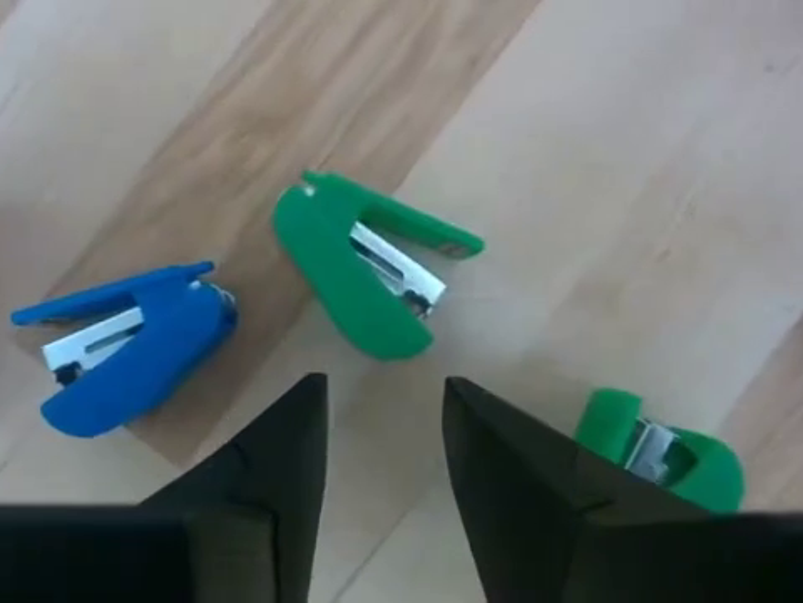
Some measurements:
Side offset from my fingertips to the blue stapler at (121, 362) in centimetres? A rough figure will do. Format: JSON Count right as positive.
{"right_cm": -5}
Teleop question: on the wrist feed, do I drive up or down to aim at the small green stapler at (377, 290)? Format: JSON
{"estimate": "up"}
